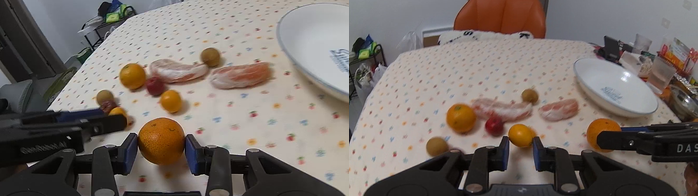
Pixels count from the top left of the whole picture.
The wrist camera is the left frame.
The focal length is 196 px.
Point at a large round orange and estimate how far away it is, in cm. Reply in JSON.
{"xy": [161, 141], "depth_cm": 12.7}
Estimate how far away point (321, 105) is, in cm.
14.6
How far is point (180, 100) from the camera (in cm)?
21.3
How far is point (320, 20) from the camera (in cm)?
20.1
